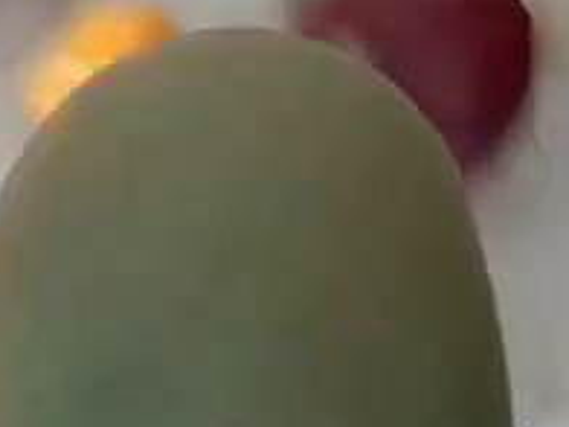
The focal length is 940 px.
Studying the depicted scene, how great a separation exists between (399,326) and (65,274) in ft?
0.086

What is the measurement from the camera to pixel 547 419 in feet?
0.639

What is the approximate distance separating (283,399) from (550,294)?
0.143 m

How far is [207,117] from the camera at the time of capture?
0.256ft

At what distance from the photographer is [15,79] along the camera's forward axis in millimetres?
188

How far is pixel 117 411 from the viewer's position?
0.069 meters

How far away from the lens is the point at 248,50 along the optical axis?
0.276ft

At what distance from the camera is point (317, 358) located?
71 millimetres

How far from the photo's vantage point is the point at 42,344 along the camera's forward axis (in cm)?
7.1

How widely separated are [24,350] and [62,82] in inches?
4.41

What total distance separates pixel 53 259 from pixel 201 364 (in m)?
0.015

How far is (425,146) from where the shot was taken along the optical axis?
0.277ft

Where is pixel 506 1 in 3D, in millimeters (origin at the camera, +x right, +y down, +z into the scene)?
(35, -34, 166)

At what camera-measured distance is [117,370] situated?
69 mm

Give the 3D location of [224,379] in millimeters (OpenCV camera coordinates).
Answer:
(-5, 12, 69)

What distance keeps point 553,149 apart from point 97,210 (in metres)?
0.154

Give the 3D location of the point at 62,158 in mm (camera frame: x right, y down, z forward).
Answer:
(-19, -5, 78)

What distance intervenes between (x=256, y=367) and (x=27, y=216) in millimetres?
23
